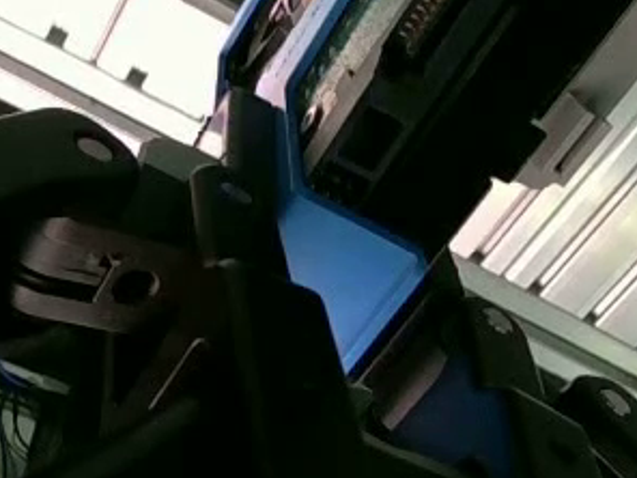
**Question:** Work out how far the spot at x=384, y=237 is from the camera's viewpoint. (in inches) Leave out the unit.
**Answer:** 5.2

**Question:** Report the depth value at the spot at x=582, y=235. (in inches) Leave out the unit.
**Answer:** 17.7

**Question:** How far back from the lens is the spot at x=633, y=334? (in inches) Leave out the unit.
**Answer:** 19.1

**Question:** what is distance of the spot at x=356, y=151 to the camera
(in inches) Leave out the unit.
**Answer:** 5.1

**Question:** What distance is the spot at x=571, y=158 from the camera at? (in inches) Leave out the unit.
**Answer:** 15.6

